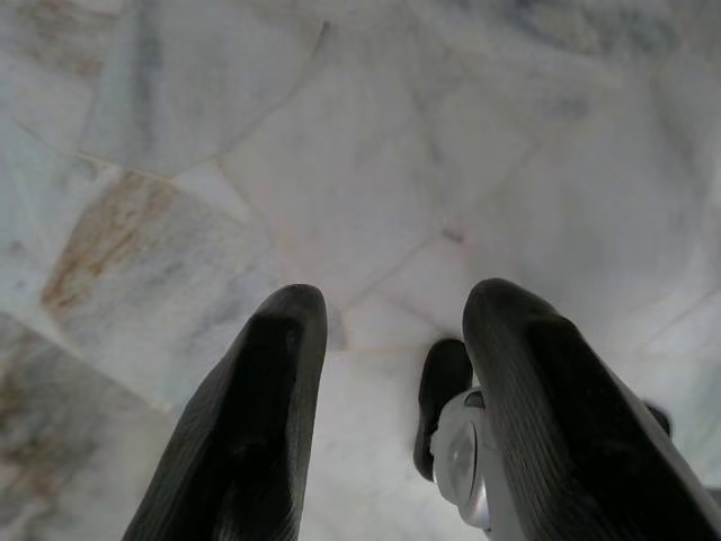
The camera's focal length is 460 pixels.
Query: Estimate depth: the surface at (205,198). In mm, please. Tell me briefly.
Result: Looks like 738mm.
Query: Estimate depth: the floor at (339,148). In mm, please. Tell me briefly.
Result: Looks like 719mm.
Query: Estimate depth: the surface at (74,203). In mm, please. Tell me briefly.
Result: Looks like 771mm.
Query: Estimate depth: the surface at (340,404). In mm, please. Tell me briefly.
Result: Looks like 703mm.
